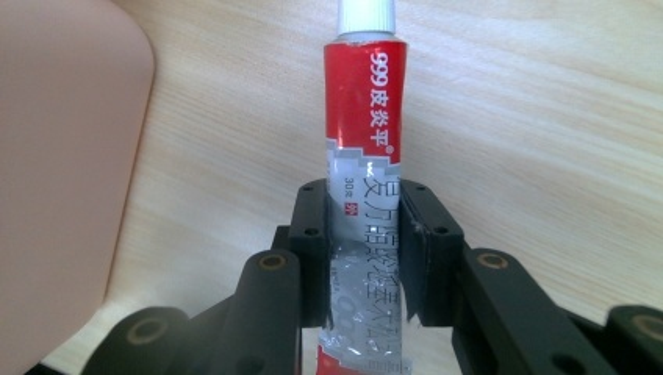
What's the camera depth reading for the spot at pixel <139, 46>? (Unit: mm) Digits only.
126
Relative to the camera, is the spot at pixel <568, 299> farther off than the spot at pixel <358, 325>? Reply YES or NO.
YES
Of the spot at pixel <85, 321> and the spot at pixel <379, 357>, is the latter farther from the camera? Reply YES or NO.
NO
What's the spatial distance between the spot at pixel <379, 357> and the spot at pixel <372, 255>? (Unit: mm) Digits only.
29
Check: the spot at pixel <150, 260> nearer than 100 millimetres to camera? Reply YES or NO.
NO
